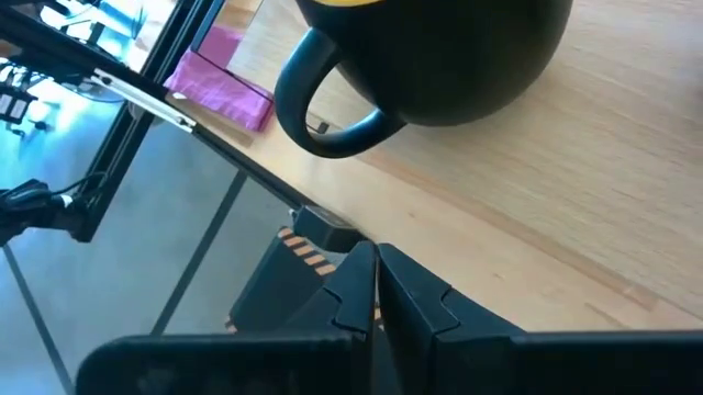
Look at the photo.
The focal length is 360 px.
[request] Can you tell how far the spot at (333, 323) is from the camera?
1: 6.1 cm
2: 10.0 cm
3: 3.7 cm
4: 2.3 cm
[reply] 1
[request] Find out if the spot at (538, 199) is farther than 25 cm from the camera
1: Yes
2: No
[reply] 2
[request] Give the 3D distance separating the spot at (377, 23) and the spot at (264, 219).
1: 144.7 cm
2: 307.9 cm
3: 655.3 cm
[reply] 1
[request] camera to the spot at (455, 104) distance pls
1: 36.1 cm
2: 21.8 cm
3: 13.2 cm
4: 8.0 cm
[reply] 3
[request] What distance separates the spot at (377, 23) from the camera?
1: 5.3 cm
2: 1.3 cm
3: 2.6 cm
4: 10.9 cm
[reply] 4
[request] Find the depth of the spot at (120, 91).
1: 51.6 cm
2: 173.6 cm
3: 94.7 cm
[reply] 1
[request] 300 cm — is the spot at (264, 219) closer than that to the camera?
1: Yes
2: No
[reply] 1
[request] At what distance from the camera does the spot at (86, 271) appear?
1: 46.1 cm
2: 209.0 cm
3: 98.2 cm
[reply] 2
